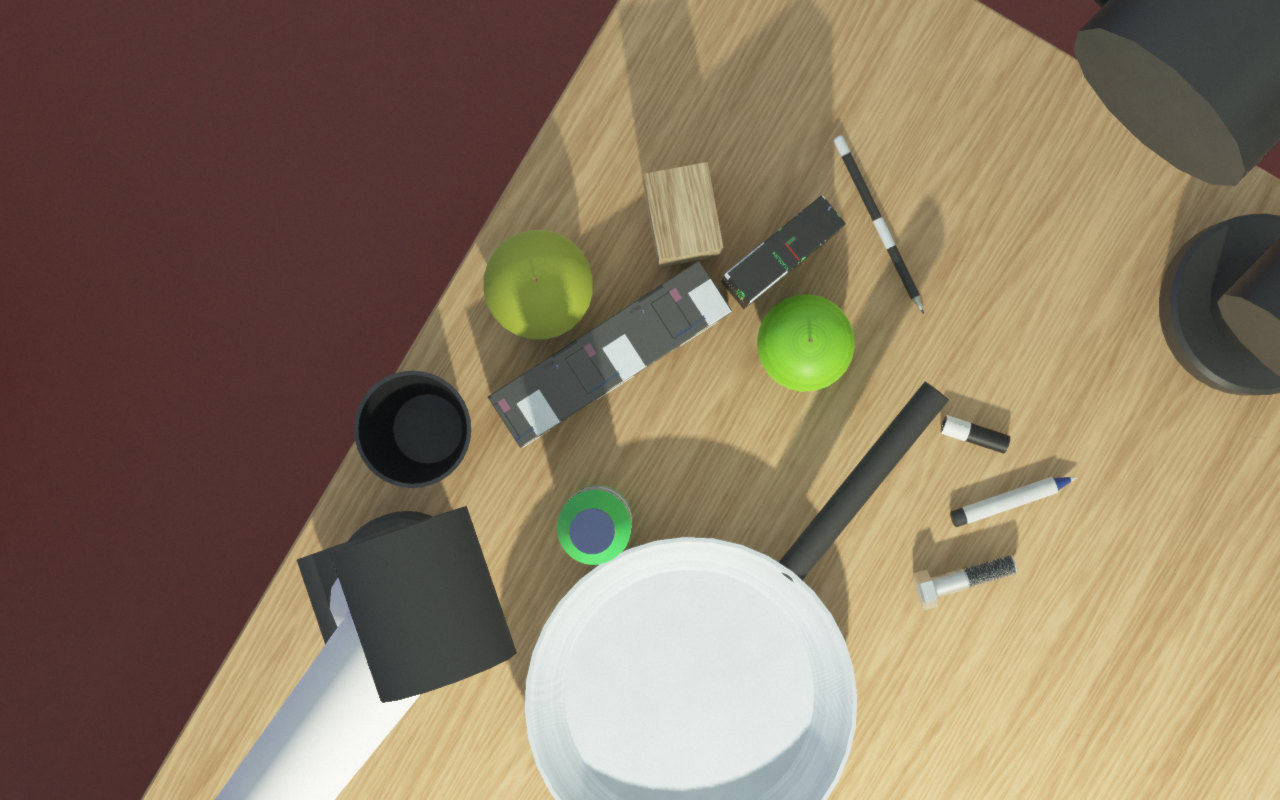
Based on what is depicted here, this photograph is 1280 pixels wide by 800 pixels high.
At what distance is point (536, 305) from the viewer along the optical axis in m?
1.188

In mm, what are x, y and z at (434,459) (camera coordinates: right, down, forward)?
(-154, 44, 1254)

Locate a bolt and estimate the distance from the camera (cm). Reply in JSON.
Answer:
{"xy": [960, 579], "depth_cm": 123.6}

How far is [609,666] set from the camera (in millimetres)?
1251

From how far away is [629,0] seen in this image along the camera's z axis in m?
1.263

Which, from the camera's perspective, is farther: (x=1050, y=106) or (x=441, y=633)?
(x=1050, y=106)

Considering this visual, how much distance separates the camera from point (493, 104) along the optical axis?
6.148ft

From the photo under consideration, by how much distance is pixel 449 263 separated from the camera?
1.871m

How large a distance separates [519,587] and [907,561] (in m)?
0.291

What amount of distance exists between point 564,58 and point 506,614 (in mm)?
823

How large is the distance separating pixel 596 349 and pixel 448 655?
0.437m

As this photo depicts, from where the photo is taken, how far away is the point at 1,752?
1.864 m

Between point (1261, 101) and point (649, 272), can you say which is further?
point (649, 272)

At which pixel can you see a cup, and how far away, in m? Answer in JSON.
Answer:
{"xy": [412, 429], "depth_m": 1.254}

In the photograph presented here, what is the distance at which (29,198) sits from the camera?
1872 millimetres

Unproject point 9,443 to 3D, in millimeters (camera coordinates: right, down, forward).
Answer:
(-702, 48, 1869)

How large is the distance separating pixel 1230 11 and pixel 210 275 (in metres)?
1.361

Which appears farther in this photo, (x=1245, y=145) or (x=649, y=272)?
(x=649, y=272)

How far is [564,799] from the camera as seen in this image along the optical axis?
1.212 meters
